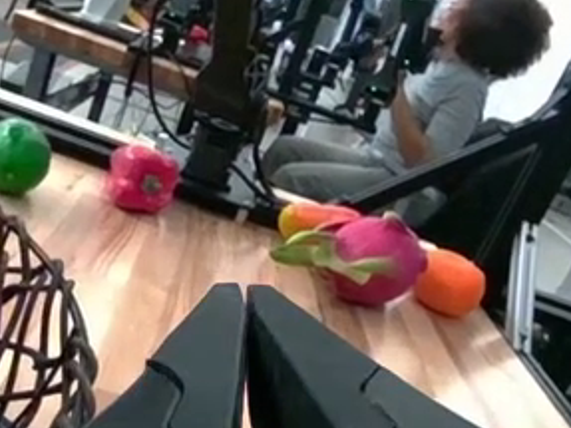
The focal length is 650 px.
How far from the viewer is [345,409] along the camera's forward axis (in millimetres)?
66

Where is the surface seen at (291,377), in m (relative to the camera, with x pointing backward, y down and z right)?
(-0.076, 0.019, 0.000)

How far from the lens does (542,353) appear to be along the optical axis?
84.9cm

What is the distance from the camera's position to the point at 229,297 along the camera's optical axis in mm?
99

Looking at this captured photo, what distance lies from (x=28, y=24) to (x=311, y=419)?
1900 mm

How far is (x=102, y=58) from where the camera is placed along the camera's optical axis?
175.5 centimetres

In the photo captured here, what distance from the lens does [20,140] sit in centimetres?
57.6

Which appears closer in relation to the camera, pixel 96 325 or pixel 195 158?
pixel 96 325

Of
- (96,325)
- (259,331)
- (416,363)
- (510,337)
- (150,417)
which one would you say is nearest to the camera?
(150,417)

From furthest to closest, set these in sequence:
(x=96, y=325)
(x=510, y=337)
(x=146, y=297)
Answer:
(x=510, y=337) → (x=146, y=297) → (x=96, y=325)

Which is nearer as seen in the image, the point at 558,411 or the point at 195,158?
the point at 558,411

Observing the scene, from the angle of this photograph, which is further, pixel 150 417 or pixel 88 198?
pixel 88 198

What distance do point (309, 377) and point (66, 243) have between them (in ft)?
1.675

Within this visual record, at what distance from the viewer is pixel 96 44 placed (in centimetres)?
174.3

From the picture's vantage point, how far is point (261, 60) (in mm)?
734

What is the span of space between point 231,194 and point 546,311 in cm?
42.1

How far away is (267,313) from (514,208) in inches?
30.40

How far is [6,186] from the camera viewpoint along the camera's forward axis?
1.906ft

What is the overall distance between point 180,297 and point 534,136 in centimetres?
47.4

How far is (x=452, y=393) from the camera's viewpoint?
57.9 centimetres

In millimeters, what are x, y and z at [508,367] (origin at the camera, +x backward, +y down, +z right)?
(-690, 155, 222)

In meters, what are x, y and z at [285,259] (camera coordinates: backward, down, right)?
(-0.645, 0.045, -0.003)

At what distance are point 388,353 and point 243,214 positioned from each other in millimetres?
254
